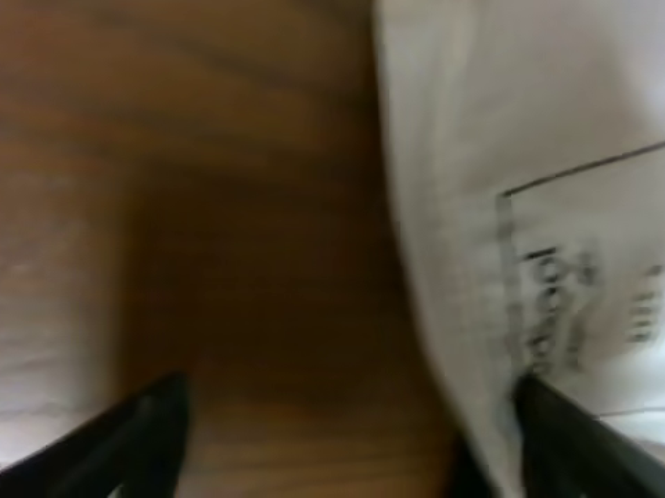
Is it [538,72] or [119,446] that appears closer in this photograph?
[119,446]

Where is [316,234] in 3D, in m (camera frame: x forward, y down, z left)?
(0.112, -0.004, 0.004)

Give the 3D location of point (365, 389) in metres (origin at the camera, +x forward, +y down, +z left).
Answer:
(0.118, 0.037, -0.009)

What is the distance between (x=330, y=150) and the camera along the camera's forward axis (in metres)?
0.111

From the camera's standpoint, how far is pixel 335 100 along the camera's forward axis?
0.364 feet

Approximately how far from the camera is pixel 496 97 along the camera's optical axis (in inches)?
4.49

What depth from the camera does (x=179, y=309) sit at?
0.338 ft

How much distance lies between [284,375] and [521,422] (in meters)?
0.055

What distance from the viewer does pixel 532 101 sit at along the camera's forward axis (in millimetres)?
115

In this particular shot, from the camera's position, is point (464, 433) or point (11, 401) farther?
point (464, 433)

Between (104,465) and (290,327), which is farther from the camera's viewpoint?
(290,327)

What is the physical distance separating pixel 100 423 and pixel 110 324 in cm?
3.3

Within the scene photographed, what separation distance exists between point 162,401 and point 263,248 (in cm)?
4.0

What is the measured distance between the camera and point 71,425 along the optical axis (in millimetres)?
98

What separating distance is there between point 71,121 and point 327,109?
5.6 cm

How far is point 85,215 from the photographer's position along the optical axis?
0.096 m

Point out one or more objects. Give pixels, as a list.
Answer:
- white cloth [606, 208]

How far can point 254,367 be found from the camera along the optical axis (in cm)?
10.9
